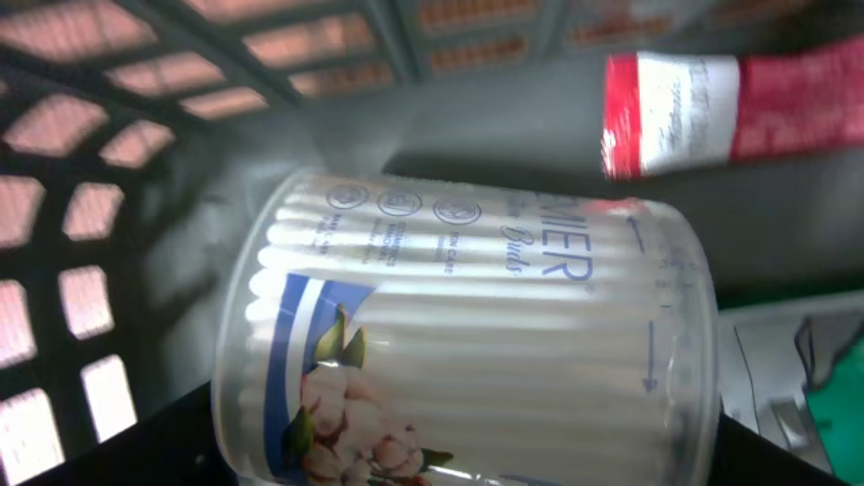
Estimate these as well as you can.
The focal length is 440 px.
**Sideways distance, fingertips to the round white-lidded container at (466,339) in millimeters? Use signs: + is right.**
6

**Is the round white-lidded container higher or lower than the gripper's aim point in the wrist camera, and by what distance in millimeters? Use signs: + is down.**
-30

